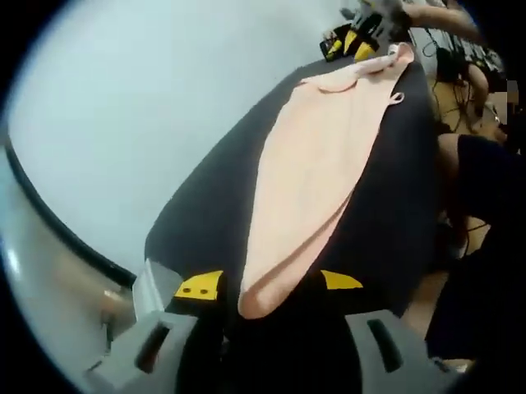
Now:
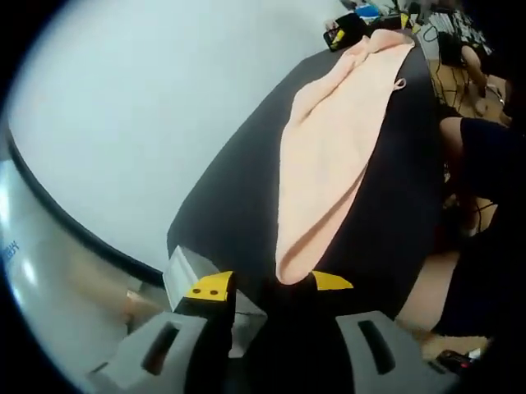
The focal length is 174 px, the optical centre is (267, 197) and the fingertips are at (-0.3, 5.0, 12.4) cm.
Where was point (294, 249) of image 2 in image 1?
[261, 282]
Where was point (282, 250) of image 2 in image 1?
[248, 282]
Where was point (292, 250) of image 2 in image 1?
[258, 284]
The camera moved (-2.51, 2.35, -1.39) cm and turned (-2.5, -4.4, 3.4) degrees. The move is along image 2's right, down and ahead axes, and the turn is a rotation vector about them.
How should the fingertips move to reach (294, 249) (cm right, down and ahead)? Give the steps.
In image 1: (261, 282)
Lens distortion: too large to triangulate
Depth by eye ≈ 15.7 cm
Right of the camera ≈ 2.5 cm
Down from the camera ≈ 4.9 cm
From the fingertips = (right, down, depth) − fingertips = (2.5, 4.9, 15.7) − (-0.3, 5.0, 12.4) = (2.8, -0.1, 3.3) cm
Would closing now pinch that exact spot? no
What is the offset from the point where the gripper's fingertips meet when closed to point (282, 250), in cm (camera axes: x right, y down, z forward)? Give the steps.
In image 1: (248, 282)
Lens distortion: too large to triangulate
Depth by eye ≈ 16.0 cm
Right of the camera ≈ 1.5 cm
Down from the camera ≈ 5.0 cm
From the fingertips = (right, down, depth) − fingertips = (1.5, 5.0, 16.0) − (-0.3, 5.0, 12.4) = (1.8, 0.0, 3.6) cm
Would closing now pinch that exact spot? no
